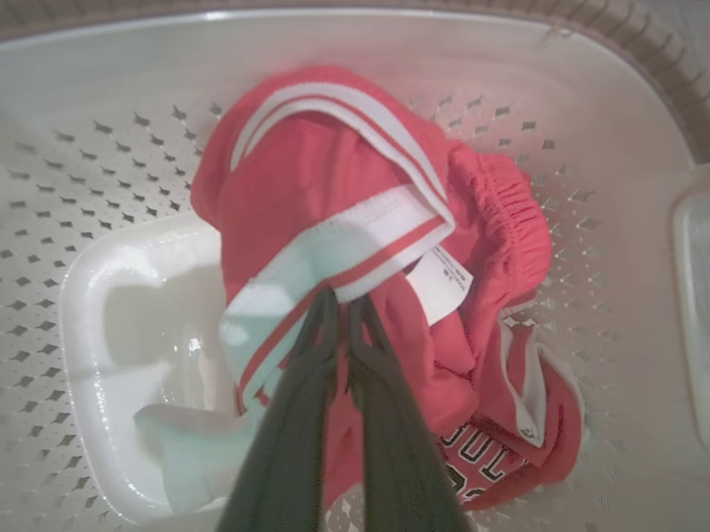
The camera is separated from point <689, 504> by 13cm.
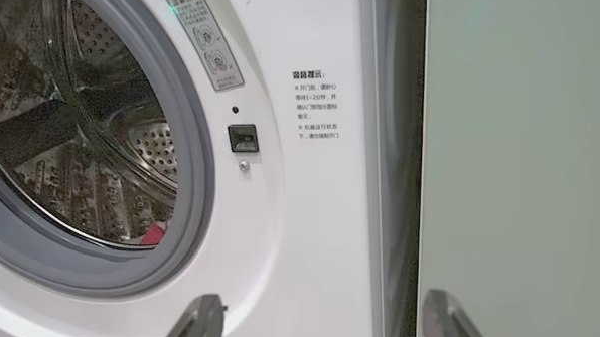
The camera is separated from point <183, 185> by 42cm.
